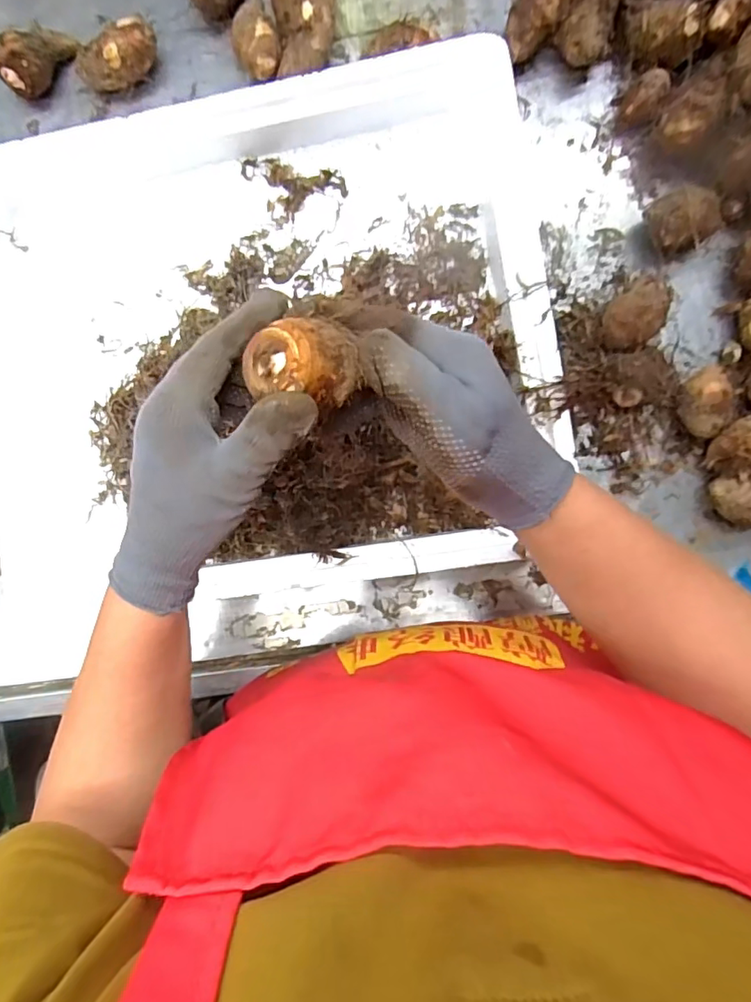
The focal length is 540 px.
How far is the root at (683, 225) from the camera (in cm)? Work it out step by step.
Edge pixels: (648, 238), (720, 199)
Real size ≈ 6.4 cm
Size in the image = √((720 - 648)² + (238 - 199)²) = 82 px
Depth = focal length × real size / size in the image = 540 × 6.4 / 82 = 42.1 cm
